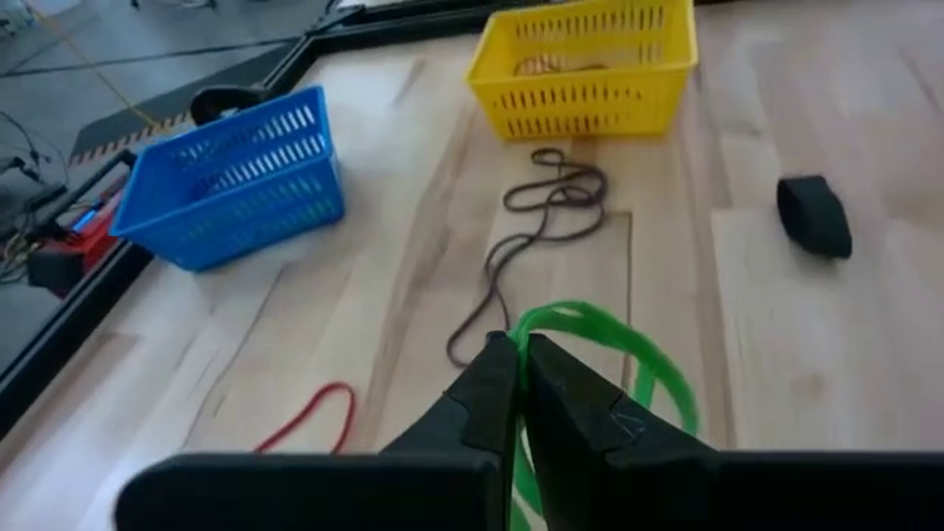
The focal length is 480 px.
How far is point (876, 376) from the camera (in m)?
0.201
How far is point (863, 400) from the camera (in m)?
0.196
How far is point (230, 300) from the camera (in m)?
0.322
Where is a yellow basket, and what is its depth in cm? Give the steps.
Location: (611, 81)
Opposite edges: (468, 72), (693, 64)
Span in the image = √((693 - 468)² + (72 - 64)²) = 225 px
True span ≈ 14.9 cm
Distance from the camera = focal length · true span / span in the image = 480 · 14.9 / 225 = 31.8 cm
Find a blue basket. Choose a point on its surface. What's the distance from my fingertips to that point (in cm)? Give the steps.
Where the fingertips would meet: pixel (520, 353), depth ≈ 11.0 cm
Blue basket: pixel (241, 164), depth ≈ 39.9 cm
Ahead = object depth - fingertip depth = 39.9 - 11.0 = 28.9 cm
Right of the fingertips ≈ -20.7 cm
Down from the fingertips ≈ -10.8 cm
Straight-line distance = √(ahead² + right² + down²) = √(28.9² + (-20.7)² + (-10.8)²) = 37.2 cm
